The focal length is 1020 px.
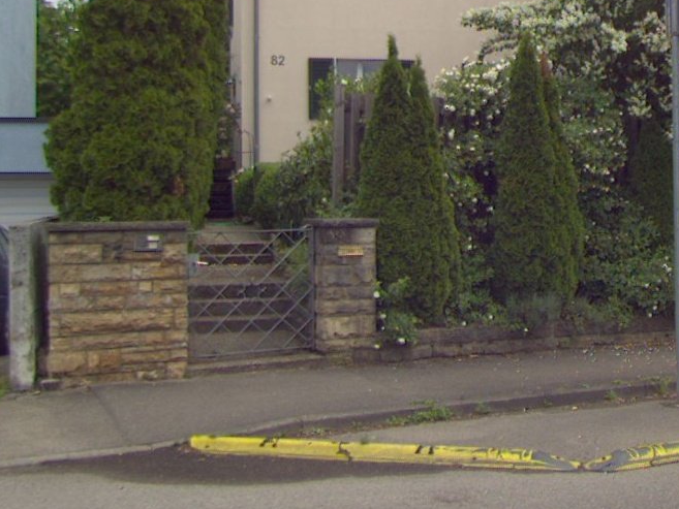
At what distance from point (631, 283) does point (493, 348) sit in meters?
2.55

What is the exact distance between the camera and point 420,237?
375 inches

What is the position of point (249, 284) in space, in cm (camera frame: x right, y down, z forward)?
(-76, 25, 919)

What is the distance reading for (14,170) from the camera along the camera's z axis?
49.5 ft

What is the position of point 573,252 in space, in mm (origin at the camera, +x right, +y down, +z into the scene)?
(2492, -13, 10613)

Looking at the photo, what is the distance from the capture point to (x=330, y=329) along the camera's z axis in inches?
366

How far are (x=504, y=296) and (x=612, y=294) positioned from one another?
131cm

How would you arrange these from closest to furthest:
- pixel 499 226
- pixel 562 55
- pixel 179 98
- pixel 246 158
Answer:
pixel 179 98, pixel 499 226, pixel 562 55, pixel 246 158

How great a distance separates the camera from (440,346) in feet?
29.3

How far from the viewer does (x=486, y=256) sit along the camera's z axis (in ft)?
33.6

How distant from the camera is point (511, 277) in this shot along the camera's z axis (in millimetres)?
10064

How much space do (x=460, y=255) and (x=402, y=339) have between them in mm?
1271

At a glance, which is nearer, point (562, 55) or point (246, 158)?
point (562, 55)

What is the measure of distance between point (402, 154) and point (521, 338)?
6.55 ft

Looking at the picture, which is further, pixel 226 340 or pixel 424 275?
pixel 424 275

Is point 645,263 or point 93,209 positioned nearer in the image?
point 93,209

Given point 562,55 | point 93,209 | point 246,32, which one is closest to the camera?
point 93,209

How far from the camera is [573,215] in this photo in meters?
10.4

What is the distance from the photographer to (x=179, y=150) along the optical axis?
30.3ft

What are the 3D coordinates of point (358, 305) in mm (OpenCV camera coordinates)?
(190, 437, 9354)

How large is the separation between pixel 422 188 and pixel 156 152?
2410 mm

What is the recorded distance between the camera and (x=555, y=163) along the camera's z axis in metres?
10.2

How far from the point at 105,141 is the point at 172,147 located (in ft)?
2.02
